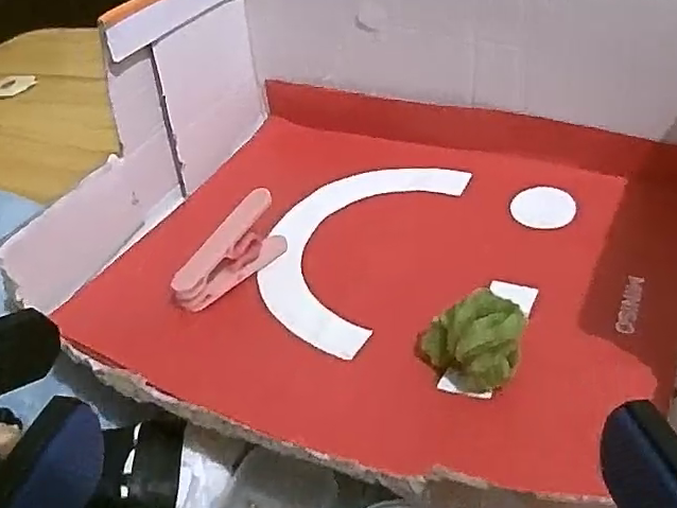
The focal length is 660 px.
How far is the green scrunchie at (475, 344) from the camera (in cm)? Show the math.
Actual size ≈ 3.4 cm
Opposite edges: (451, 307), (508, 381)
Size in the image = √((508 − 451)² + (381 − 307)²) = 93 px
Depth = focal length × actual size / size in the image = 660 × 3.4 / 93 = 24.1 cm
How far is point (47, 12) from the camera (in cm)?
133.1
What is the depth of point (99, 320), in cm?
27.8
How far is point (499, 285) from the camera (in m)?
0.278
